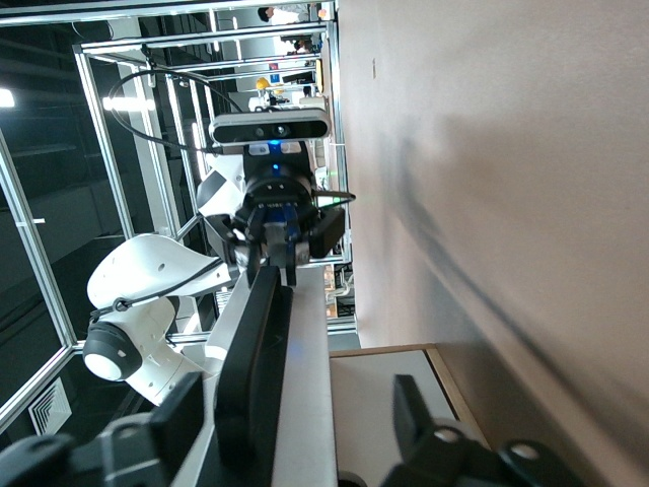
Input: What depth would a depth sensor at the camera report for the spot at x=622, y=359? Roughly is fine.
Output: 6 inches
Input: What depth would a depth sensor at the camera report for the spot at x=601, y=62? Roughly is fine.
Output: 6 inches
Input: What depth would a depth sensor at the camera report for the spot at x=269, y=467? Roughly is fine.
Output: 6 inches
